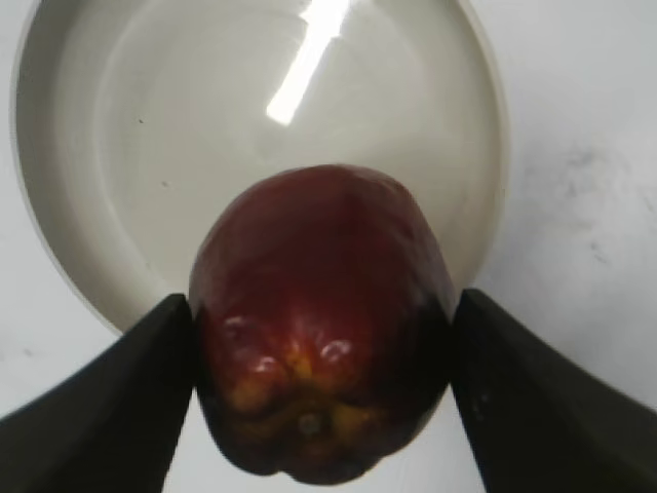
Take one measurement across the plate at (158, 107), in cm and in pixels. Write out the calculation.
Actual size: about 21.8 cm
Edges: (18, 165), (505, 165)
Apparent size = 505 - 18 = 487 px
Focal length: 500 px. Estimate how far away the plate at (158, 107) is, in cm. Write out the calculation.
Depth = focal length * actual size / apparent size = 500 * 21.8 / 487 = 22.4 cm
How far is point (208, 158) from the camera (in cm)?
23.5
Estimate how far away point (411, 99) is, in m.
0.211
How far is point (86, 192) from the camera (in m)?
0.247
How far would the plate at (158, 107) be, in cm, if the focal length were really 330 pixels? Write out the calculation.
Depth = focal length * actual size / apparent size = 330 * 21.8 / 487 = 14.8 cm
